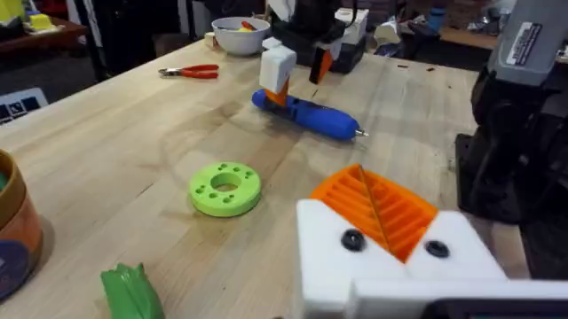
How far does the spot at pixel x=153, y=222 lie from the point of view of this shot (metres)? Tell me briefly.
It's roughly 0.376 metres from the lens.

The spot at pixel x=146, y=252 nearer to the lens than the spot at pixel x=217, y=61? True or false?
True

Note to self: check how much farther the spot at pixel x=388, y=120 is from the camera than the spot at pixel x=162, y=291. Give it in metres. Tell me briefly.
It's 0.299 metres deeper.

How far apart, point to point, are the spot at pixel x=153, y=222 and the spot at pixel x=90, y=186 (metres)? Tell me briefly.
They're about 0.116 metres apart.

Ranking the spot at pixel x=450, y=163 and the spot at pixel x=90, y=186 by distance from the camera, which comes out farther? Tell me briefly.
The spot at pixel x=450, y=163 is more distant.

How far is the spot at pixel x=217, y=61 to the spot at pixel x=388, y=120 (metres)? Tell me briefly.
~0.459 metres

